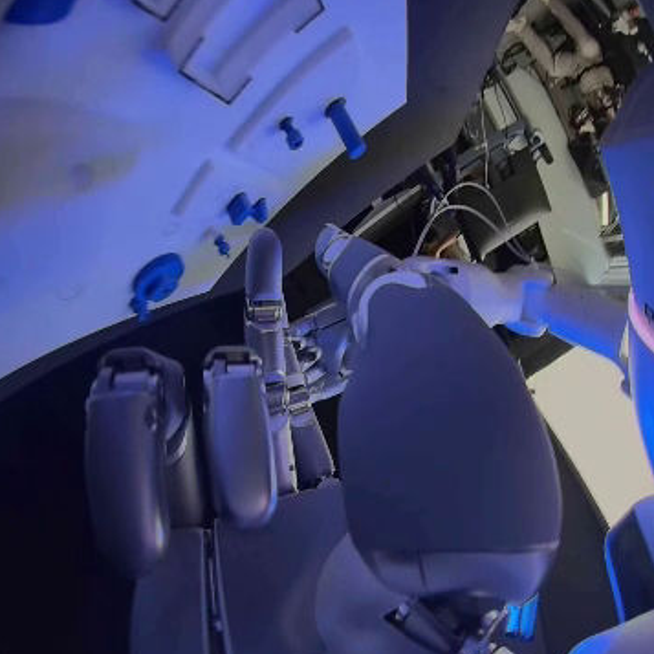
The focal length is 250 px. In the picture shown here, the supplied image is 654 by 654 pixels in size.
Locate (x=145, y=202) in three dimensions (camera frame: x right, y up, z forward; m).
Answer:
(-0.137, 0.076, 0.150)

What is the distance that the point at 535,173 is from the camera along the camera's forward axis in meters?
0.99

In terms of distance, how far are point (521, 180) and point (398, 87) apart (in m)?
1.40

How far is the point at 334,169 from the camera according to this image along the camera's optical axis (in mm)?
331

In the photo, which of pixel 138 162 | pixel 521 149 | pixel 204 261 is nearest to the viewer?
pixel 138 162

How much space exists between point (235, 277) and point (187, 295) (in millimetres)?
116

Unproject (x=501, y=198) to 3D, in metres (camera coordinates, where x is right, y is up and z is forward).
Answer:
(0.980, 0.601, 1.124)

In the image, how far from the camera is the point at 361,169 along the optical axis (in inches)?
15.39

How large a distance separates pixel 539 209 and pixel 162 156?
1653 mm

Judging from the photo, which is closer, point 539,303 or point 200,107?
point 200,107

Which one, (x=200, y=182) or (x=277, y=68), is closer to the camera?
(x=277, y=68)

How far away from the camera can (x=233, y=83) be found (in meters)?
0.10

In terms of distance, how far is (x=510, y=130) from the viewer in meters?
0.94

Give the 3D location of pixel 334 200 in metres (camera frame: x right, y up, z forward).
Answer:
(0.013, 0.197, 0.457)

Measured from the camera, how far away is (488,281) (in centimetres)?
34.8

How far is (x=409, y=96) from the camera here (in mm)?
247

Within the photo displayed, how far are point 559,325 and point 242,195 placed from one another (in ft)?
1.81

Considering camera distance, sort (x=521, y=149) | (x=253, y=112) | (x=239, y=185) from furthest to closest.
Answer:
(x=521, y=149) > (x=239, y=185) > (x=253, y=112)

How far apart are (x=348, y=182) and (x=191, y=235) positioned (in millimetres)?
284

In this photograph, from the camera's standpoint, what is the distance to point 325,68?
143mm

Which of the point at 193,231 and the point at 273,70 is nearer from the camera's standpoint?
the point at 273,70

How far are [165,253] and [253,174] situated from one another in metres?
0.11

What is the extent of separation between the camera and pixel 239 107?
0.460ft
